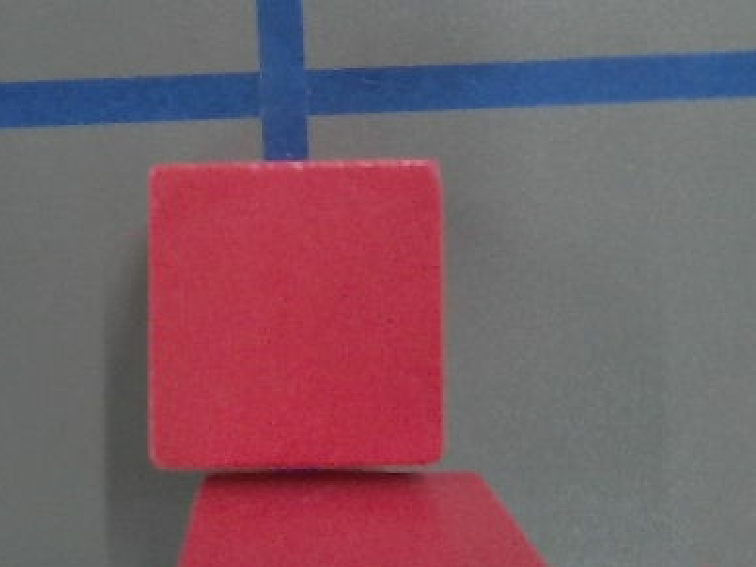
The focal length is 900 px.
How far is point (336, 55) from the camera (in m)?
0.199
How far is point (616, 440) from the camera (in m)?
0.198
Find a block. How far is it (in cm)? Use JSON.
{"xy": [295, 270], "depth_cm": 15.3}
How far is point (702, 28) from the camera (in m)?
0.197
